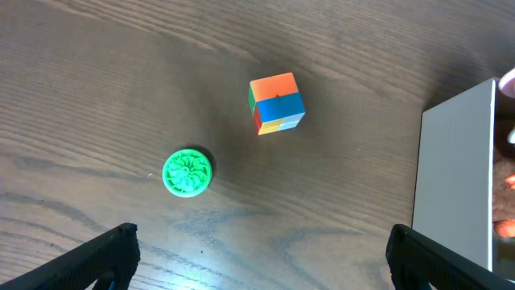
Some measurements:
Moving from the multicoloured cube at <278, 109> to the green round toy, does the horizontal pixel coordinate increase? No.
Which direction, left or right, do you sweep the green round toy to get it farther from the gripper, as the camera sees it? Left.
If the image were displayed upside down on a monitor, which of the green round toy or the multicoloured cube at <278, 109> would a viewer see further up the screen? The green round toy.
